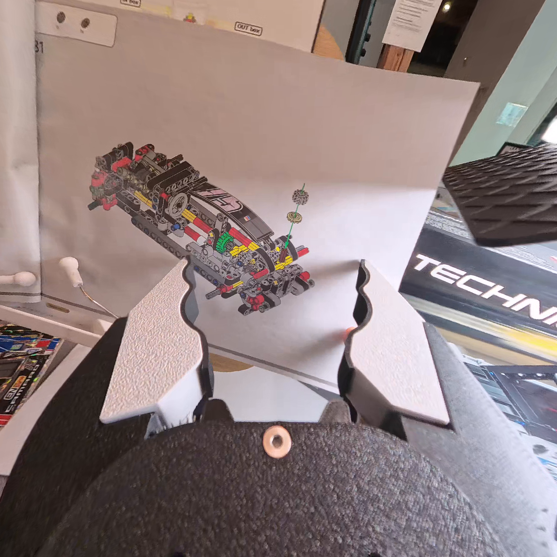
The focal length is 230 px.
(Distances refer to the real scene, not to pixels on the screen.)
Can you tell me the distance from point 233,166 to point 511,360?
253mm

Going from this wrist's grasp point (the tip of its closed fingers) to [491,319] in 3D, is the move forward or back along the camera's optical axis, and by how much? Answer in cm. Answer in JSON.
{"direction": "forward", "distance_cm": 2.8}

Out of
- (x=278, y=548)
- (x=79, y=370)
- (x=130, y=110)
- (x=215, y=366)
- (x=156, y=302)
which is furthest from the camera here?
(x=215, y=366)

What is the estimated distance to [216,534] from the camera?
0.126ft

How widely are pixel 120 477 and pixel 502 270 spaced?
0.23 metres

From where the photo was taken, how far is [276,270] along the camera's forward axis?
15.1cm

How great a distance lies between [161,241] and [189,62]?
0.341 feet

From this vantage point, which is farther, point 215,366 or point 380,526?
point 215,366

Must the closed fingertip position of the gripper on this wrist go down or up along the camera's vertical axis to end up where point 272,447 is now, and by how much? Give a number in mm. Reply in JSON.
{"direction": "down", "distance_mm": 51}

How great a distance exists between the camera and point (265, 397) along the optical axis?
31.4 centimetres

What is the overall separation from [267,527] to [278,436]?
0.048 ft

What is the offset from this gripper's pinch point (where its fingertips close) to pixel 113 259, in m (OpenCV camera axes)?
(-0.112, 0.002, 0.006)

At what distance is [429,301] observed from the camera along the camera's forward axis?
19.8cm

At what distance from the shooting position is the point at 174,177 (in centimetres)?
14.6

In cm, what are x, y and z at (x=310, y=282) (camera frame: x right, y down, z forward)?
(2.0, 0.2, 14.9)

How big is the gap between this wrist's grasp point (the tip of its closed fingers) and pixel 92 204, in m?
0.13

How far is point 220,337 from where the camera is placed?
0.16m

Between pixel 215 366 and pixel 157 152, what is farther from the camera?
pixel 215 366

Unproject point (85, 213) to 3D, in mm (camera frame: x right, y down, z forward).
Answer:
(-128, -43, 155)

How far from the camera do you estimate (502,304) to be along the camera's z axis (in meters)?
0.17

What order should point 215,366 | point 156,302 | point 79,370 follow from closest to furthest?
point 79,370 → point 156,302 → point 215,366

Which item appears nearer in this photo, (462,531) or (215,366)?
(462,531)

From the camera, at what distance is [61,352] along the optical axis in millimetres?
310

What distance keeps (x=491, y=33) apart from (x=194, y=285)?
18.268 ft

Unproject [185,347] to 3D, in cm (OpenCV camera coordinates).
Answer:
(-3.0, 2.2, 7.5)

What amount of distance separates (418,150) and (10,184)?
0.24 meters

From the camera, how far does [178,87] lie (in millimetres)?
137
